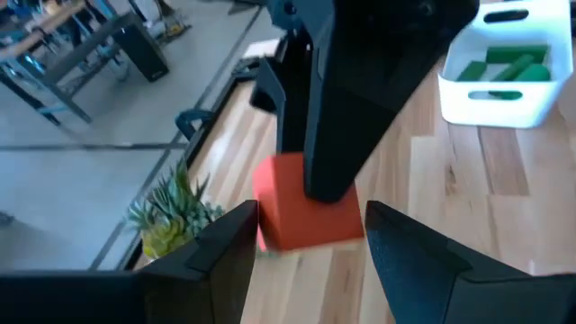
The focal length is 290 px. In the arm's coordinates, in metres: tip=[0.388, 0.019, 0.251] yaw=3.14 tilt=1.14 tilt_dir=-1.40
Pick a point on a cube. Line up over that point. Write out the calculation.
Cube: at (301, 216)
Where the gripper would land: (316, 215)
Error right in the image ≈ -0.002 m
Error up in the image ≈ -0.008 m
Image right, in the arm's axes = (cos(yaw), sin(yaw)) = (cos(3.14), sin(3.14)) = (-1.000, 0.002)
Image up, in the arm's axes = (-sin(yaw), cos(yaw)) = (-0.002, -1.000)
Move = error right × image right + error up × image up = -0.002 × (-1.000, 0.002) + (-0.008) × (-0.002, -1.000) = (0.002, 0.008) m
Target = tip + move = (0.388, 0.019) + (0.002, 0.008) = (0.390, 0.027) m
Distance to move = √(0.002² + 0.008²) = 0.008 m
Lined up to begin with (within 0.02 m)? 0.008 < 0.02, so yes
